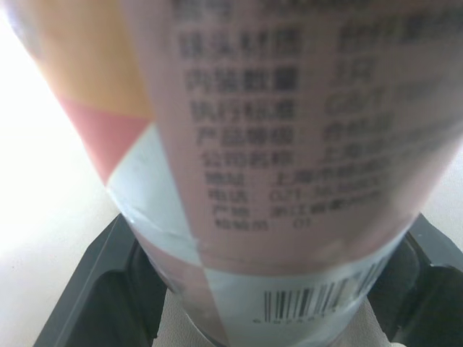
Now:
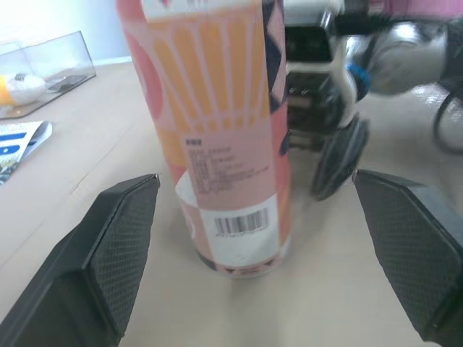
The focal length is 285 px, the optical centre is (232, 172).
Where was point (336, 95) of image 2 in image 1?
out of view
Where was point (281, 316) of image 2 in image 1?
out of view
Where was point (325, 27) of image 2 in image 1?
out of view
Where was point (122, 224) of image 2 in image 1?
on the gripper
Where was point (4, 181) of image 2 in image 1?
out of view
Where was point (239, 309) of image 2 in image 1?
out of view
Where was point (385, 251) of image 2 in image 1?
on the gripper
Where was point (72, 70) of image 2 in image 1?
out of view
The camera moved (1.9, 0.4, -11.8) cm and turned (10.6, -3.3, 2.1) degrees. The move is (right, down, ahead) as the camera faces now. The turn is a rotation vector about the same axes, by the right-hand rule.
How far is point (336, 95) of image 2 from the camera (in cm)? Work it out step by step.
In image 1: out of view, so can't triangulate
Depth ≈ 20.7 cm
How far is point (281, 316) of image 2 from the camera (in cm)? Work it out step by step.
In image 1: out of view, so can't triangulate
Depth ≈ 14.8 cm
